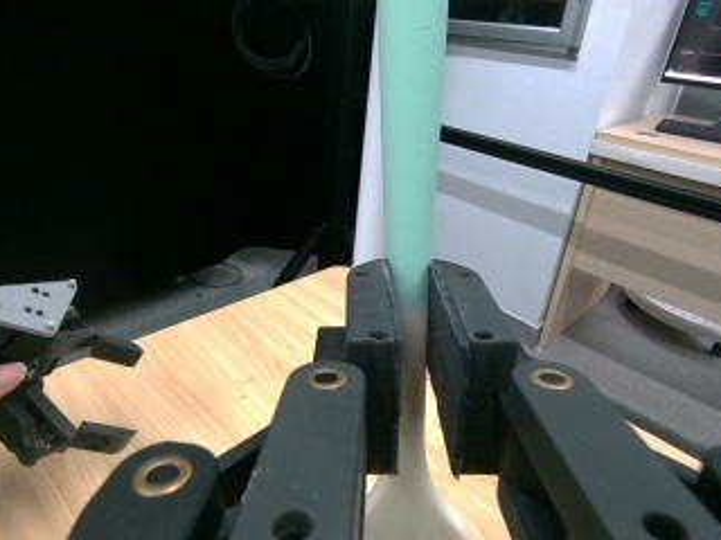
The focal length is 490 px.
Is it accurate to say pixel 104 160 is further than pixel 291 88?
No

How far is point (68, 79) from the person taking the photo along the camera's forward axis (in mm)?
1161

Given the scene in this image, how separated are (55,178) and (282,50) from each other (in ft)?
2.509

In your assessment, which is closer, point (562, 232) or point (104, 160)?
point (104, 160)

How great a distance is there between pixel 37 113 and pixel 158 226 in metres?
0.447

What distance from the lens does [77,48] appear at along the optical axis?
1.145m

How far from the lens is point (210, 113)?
146.1 cm

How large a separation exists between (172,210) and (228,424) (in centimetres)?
115.7

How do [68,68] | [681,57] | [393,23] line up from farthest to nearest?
[681,57] > [68,68] > [393,23]

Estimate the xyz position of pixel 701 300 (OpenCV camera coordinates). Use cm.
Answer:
(90.6, 8.1, 127.9)

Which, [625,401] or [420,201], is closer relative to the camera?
[420,201]

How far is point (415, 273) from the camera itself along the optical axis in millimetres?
98

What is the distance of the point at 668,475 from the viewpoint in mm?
51

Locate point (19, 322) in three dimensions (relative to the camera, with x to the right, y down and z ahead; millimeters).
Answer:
(-223, 35, 320)

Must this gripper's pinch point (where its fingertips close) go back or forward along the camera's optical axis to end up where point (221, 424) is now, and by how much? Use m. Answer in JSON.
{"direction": "forward", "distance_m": 0.384}

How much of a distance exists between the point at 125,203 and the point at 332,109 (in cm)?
67.5

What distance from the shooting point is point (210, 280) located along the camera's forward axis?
181.2 cm

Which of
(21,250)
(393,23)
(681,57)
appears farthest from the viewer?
(681,57)

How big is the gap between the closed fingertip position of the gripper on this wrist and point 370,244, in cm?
8.3

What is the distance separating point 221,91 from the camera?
4.782ft

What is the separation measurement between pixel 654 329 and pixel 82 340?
6.432ft

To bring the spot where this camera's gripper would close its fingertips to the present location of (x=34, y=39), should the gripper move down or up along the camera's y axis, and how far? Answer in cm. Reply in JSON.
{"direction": "up", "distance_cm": 51.7}

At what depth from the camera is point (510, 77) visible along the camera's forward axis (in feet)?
4.649

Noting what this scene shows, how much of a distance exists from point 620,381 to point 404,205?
5.618 ft

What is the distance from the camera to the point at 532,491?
69 millimetres

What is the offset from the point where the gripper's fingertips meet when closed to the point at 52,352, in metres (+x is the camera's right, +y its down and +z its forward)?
(-0.259, 0.060, 0.284)

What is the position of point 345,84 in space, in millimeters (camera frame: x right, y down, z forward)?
(-43, -556, 1463)
